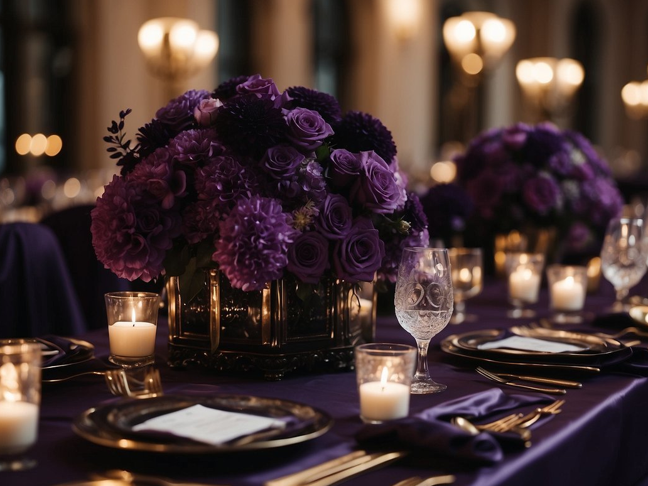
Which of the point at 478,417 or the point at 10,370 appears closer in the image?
the point at 10,370

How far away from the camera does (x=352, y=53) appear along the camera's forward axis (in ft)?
38.1

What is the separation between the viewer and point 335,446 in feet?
3.76

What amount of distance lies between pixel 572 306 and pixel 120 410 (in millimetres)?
1313

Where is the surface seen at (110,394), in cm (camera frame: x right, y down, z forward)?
(-32, 23, 142)

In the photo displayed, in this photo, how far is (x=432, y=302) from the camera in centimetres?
145

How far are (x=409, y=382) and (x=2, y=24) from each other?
7.50 m

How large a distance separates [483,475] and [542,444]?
156 millimetres

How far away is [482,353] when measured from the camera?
1.65 m

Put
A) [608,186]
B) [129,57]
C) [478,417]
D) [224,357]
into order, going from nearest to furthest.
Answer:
1. [478,417]
2. [224,357]
3. [608,186]
4. [129,57]

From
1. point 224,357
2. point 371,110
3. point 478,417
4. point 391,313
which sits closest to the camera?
point 478,417

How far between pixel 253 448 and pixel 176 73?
19.1 feet

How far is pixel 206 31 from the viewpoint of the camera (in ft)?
23.5

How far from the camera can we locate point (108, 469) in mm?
1054

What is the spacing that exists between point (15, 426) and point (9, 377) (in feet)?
0.18

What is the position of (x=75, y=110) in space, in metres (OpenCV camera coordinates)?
(-2.23, -1.20, 8.48)

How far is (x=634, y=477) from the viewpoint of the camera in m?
1.63

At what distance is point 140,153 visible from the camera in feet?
5.13

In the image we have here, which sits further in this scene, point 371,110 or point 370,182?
point 371,110

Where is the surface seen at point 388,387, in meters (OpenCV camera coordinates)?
(0.08, 0.19, 1.21)

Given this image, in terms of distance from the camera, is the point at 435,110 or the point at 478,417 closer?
the point at 478,417

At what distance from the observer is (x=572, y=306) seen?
220cm

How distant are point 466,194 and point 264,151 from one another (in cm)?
113
